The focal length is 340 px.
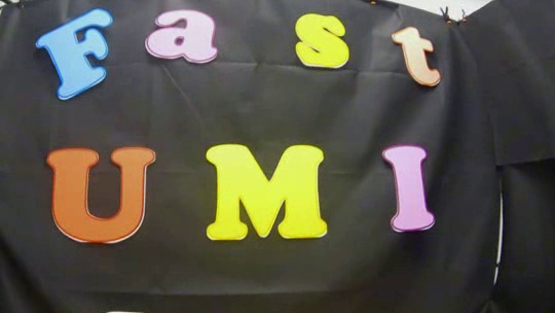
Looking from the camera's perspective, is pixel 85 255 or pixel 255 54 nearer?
pixel 85 255

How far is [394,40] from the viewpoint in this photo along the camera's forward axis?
1104 millimetres

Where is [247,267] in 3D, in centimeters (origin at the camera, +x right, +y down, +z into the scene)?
(-7.4, 33.6, 83.7)

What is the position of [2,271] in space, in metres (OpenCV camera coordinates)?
(-0.765, 0.349, 0.632)

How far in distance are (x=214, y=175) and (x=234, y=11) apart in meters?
0.626

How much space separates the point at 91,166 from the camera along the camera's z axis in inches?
31.54

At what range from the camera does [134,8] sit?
0.932 meters

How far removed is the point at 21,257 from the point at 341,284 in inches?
36.61

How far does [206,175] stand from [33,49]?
76.2cm

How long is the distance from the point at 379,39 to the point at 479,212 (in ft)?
2.493

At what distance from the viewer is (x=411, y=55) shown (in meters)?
1.109

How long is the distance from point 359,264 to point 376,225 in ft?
0.449

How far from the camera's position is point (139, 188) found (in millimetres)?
820

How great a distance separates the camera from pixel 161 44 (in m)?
0.921

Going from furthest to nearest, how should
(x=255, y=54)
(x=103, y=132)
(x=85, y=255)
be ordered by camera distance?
(x=255, y=54), (x=103, y=132), (x=85, y=255)

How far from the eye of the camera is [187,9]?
3.181 ft

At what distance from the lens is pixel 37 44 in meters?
0.828

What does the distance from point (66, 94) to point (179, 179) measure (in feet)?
1.533

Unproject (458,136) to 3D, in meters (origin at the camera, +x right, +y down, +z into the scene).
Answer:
(0.663, -0.107, 1.064)

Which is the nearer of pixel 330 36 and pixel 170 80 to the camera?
pixel 170 80

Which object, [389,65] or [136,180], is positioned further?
[389,65]

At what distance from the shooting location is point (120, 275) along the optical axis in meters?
0.744

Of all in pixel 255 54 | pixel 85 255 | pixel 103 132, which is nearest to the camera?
pixel 85 255
